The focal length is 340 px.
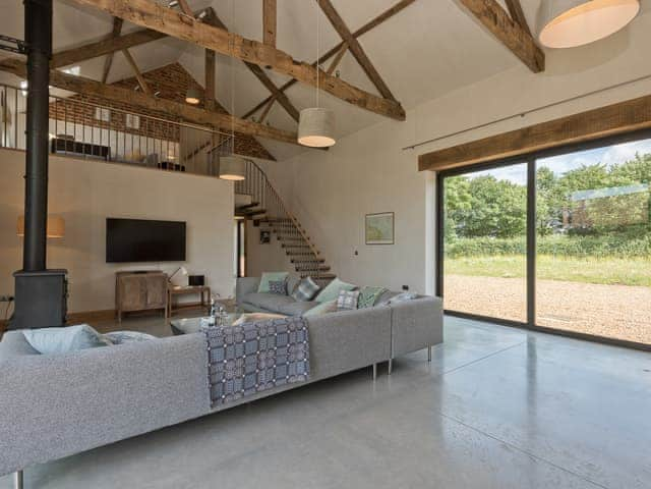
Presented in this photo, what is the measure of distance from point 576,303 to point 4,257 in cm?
842

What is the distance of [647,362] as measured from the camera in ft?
12.3

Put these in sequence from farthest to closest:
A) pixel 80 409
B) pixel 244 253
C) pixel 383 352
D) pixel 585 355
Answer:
pixel 244 253
pixel 585 355
pixel 383 352
pixel 80 409

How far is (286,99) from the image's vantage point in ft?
26.5

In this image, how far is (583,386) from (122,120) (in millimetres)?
10007

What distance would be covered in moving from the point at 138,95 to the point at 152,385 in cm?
581

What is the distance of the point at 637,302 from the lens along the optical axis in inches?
166

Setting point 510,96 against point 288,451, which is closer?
point 288,451

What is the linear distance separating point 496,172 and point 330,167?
4147 millimetres

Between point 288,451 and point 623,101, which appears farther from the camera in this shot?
point 623,101

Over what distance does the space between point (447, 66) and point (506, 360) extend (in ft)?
14.7

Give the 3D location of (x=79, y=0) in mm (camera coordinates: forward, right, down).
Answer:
(3213, -2299, -2280)

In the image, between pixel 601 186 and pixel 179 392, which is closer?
pixel 179 392

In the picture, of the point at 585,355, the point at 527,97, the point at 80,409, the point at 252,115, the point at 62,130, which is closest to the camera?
the point at 80,409

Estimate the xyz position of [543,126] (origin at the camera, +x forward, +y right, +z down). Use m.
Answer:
(4.75, 3.02, -1.63)

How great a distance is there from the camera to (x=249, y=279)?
6258mm

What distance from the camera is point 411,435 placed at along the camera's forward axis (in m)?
2.29

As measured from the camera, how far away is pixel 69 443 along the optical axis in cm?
179

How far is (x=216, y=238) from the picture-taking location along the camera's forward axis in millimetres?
7336

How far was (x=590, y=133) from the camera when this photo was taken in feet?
14.2

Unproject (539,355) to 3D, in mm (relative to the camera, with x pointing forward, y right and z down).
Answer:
(3977, 2481, 1279)

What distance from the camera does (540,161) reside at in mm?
5078

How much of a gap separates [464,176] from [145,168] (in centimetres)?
588
